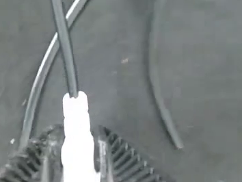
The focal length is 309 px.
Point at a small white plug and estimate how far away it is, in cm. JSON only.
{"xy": [77, 170], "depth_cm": 12.1}
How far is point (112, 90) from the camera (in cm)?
16.9
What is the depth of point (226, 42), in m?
0.172
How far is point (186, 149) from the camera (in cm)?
18.6
